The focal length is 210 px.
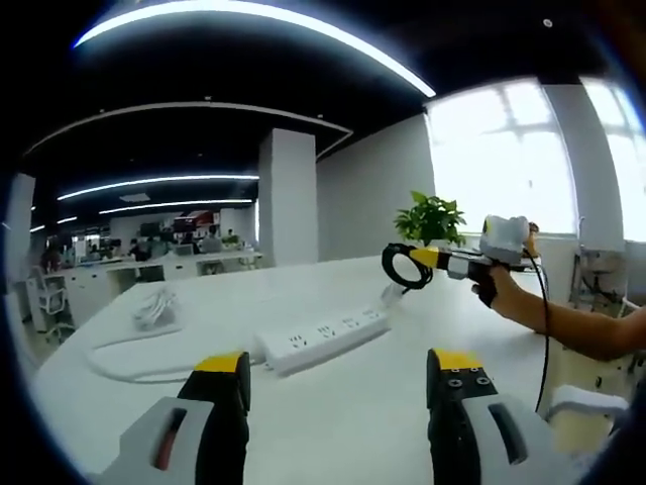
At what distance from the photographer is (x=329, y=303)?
48.6cm

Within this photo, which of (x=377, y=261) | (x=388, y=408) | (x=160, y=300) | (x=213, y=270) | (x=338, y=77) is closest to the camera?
(x=388, y=408)

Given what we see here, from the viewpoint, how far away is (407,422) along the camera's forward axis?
0.431 ft

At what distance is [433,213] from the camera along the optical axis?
0.89 m

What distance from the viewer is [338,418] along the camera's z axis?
5.77 inches

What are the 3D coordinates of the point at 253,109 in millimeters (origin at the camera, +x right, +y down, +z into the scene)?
(-1017, -1873, 2136)

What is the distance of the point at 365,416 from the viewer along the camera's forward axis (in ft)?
0.48

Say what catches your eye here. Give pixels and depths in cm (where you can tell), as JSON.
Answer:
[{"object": "thick white cable", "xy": [115, 374]}, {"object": "green leafy plant", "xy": [429, 217], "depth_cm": 88.2}, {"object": "long white plastic power strip", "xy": [321, 336], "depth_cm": 26.7}, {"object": "looped black charger cable", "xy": [402, 269]}, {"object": "smooth white tabletop", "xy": [343, 403], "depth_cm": 16.8}]

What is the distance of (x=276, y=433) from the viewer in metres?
0.12

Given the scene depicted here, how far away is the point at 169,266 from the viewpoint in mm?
1804

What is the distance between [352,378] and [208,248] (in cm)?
433.7

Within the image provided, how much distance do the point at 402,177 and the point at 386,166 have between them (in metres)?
0.33

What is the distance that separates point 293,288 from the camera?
644 mm

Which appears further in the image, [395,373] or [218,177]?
[218,177]

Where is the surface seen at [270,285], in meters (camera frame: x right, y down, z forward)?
(-0.212, 0.102, 0.694)

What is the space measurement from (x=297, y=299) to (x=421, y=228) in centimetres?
64.6

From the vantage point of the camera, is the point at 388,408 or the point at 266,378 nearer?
the point at 388,408

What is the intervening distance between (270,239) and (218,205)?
271.7 centimetres
